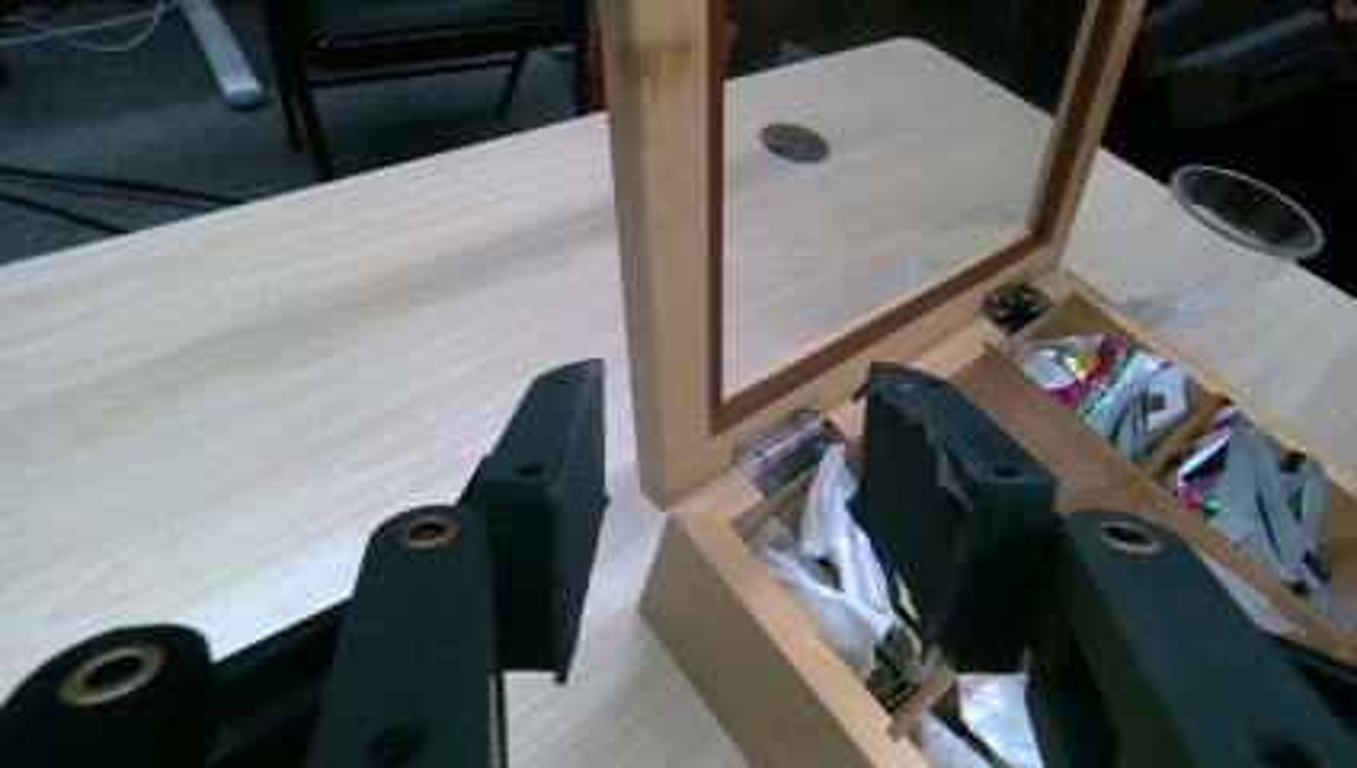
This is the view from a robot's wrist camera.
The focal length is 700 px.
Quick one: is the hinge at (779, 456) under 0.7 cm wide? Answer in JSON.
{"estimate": false}
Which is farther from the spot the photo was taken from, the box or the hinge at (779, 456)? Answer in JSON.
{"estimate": "hinge"}
